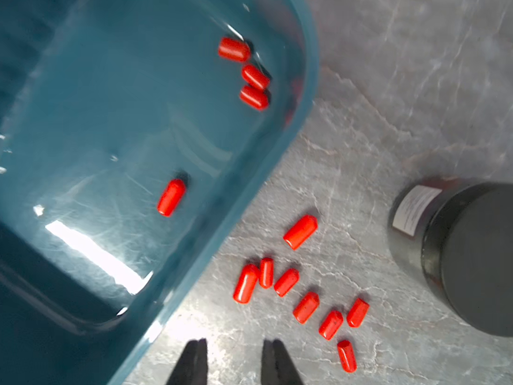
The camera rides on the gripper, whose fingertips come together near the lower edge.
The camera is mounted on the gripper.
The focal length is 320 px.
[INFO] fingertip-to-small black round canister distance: 142 millimetres
